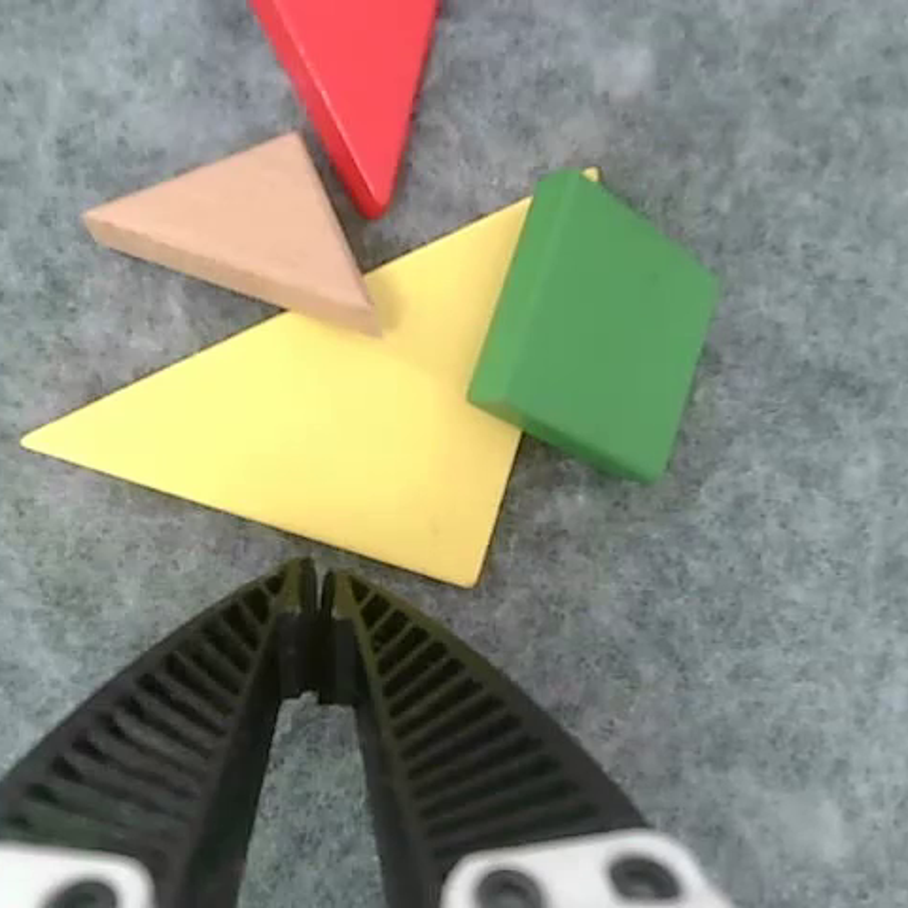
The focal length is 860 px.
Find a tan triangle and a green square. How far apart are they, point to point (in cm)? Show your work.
Tan triangle: pixel (237, 229), depth: about 12.2 cm
Green square: pixel (593, 326), depth: about 12.4 cm
Gap across the image: about 5.3 cm
Depth gap = 12.4 - 12.2 = 0.2 cm
Total distance = sqrt(gap across the image^2 + depth gap^2) = sqrt(5.3^2 + 0.2^2) = 5.3 cm
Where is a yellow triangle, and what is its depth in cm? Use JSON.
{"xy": [311, 428], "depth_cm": 12.7}
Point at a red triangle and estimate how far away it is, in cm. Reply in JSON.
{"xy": [358, 67], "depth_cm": 12.8}
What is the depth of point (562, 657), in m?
0.14
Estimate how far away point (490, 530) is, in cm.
13.0
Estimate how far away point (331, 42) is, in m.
0.13
